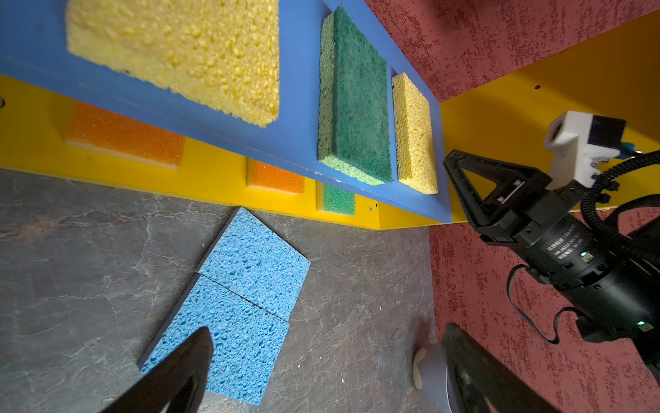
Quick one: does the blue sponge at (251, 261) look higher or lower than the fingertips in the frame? higher
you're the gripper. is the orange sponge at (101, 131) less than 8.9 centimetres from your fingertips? no
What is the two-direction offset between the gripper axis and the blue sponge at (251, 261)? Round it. left 8 centimetres, then down 8 centimetres
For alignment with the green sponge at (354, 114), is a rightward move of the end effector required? yes
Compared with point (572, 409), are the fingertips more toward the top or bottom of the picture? top
